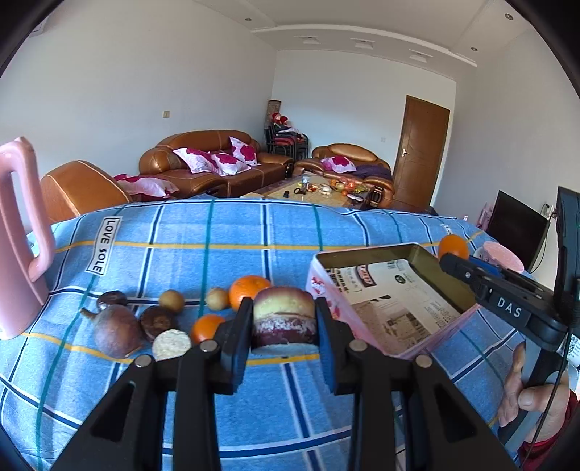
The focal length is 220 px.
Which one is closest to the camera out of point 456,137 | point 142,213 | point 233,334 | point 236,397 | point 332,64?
point 233,334

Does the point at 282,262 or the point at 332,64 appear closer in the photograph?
the point at 282,262

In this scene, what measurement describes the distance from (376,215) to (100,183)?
3.501 feet

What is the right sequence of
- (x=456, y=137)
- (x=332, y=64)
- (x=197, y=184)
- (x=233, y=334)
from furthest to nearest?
1. (x=332, y=64)
2. (x=456, y=137)
3. (x=197, y=184)
4. (x=233, y=334)

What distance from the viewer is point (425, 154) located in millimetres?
3268

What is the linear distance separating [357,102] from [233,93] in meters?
2.229

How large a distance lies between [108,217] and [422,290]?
48.5 centimetres

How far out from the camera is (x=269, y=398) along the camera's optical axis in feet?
0.471

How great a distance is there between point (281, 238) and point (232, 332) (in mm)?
226

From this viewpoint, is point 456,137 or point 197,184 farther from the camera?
point 456,137

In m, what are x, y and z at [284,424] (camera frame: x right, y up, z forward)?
(0.001, -0.129, 0.124)

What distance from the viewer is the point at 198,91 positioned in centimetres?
221.1

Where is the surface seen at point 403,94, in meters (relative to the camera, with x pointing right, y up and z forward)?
(2.197, 2.819, 2.896)

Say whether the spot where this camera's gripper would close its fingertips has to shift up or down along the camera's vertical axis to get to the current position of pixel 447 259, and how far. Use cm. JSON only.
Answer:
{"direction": "up", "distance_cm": 2.4}

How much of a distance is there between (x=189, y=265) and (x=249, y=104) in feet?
12.816

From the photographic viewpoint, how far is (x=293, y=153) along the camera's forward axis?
11.692 feet

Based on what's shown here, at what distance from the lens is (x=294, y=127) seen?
3.880m

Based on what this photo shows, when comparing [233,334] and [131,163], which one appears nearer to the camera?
[233,334]

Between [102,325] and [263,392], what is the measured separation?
0.143 metres

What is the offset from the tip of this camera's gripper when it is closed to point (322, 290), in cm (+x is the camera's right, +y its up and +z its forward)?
(4.0, -0.9, 9.4)

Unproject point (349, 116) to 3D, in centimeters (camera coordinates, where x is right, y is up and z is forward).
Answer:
(123.0, 242.8, 345.9)

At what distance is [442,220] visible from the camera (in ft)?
1.321

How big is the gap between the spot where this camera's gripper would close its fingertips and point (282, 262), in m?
0.161

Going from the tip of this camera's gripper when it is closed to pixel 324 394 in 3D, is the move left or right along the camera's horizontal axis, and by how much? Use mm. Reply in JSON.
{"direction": "right", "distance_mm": 34}

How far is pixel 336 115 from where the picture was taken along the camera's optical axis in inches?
138.79

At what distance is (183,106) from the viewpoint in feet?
6.949

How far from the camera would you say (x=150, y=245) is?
25.5cm
